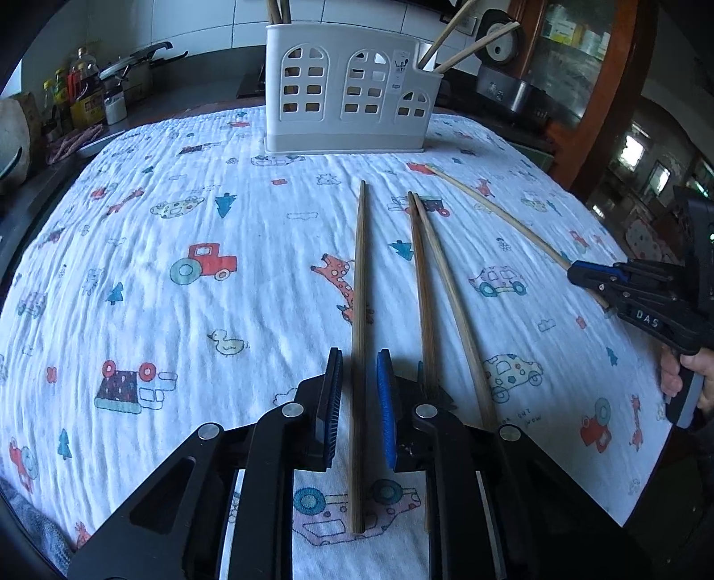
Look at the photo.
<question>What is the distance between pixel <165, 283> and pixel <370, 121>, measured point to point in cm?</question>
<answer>24.8 cm</answer>
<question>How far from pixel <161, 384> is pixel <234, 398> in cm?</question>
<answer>4.1 cm</answer>
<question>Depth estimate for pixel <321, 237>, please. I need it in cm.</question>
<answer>17.9 cm</answer>
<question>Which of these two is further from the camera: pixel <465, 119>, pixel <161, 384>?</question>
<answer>Pixel <465, 119></answer>
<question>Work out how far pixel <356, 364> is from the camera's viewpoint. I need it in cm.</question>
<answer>12.7 cm</answer>
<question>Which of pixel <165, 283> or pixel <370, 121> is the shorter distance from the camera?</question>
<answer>Pixel <165, 283></answer>
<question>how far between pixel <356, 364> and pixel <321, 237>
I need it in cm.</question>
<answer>9.1 cm</answer>
